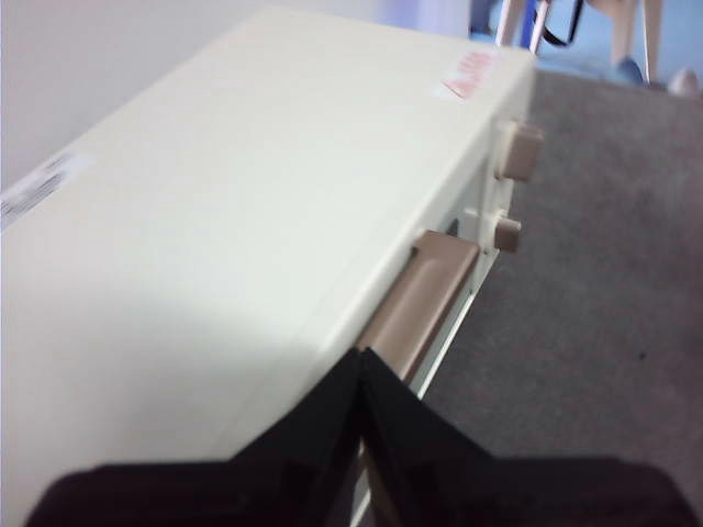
Prompt: how far r the fingers from the handle at [422, 296]
Use centimeters. Roughly is fine.
Response: 8 centimetres, roughly.

